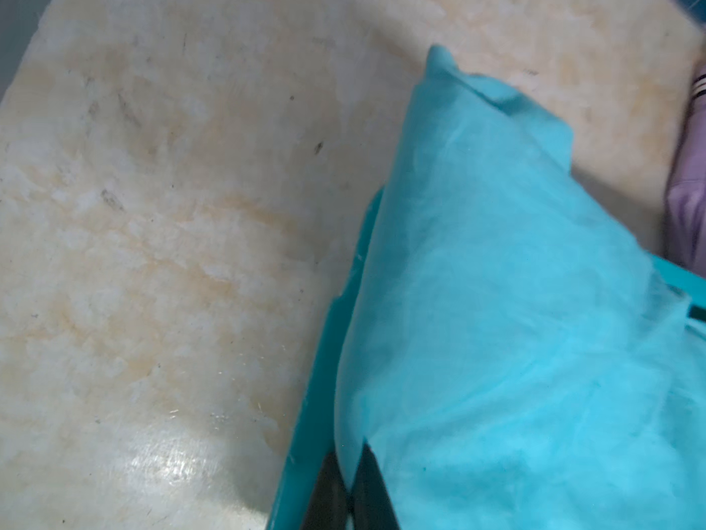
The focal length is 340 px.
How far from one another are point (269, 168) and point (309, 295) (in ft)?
0.27

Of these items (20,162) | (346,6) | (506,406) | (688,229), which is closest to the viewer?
(506,406)

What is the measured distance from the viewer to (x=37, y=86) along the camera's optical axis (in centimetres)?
19.2

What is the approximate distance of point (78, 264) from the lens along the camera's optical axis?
0.19 meters

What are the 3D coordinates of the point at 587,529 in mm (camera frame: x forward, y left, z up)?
(140, -101, -106)

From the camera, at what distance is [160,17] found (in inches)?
8.18

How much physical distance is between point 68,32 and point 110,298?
143 millimetres

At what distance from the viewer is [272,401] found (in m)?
0.22

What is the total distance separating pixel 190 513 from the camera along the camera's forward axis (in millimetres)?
206

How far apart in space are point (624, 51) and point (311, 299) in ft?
1.13

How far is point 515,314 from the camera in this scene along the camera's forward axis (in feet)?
0.36

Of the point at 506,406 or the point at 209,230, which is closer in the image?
the point at 506,406

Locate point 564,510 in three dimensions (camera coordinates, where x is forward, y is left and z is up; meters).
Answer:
(0.135, -0.088, -0.095)

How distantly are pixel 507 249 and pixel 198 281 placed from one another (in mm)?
178

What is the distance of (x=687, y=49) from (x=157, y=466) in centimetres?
54.8

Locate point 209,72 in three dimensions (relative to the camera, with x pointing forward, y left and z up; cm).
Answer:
(21.4, 8.9, 11.1)

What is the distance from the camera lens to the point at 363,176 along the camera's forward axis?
237mm

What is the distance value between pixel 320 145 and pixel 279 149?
0.03 meters

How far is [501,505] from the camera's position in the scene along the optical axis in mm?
124

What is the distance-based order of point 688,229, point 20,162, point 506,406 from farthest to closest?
point 688,229 → point 20,162 → point 506,406

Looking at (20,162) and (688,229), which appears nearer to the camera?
(20,162)

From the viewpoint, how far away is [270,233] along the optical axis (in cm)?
22.1
